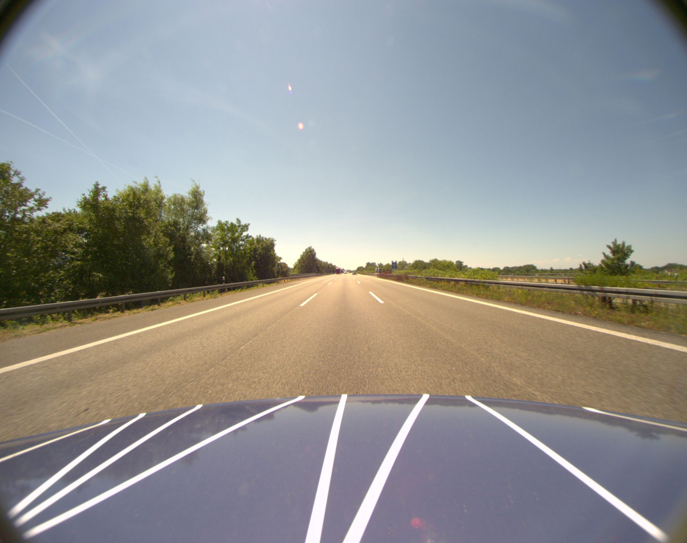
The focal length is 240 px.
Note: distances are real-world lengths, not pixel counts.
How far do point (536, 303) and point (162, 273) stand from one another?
20773mm

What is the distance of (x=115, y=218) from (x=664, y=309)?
22878 millimetres

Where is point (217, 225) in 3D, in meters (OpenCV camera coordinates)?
(-16.43, -6.30, 31.19)

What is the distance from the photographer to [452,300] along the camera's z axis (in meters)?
12.2

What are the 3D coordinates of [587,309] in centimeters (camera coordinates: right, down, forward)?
(791, 116, 787)

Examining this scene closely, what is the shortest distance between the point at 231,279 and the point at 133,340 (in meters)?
22.1

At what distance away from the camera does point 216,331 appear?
709cm

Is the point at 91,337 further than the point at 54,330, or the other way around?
the point at 54,330

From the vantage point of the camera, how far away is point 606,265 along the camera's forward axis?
29.8 meters

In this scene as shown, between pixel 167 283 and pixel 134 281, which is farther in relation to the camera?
pixel 167 283

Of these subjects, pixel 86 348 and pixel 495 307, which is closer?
pixel 86 348

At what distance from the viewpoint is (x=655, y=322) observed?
19.5 feet

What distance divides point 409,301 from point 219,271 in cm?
2302

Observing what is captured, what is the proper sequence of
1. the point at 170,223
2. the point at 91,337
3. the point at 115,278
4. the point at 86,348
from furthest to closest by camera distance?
the point at 170,223
the point at 115,278
the point at 91,337
the point at 86,348

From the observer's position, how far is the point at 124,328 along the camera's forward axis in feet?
26.2

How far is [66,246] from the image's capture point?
10.8 meters

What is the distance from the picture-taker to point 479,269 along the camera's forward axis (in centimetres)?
1585

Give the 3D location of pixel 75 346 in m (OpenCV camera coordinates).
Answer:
(-6.74, 1.81, 6.03)

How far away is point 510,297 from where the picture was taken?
38.3 ft

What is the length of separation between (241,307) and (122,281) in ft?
28.4

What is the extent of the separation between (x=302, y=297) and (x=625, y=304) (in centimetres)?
1407

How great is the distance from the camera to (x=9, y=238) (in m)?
9.65

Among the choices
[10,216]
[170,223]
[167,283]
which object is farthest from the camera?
[170,223]
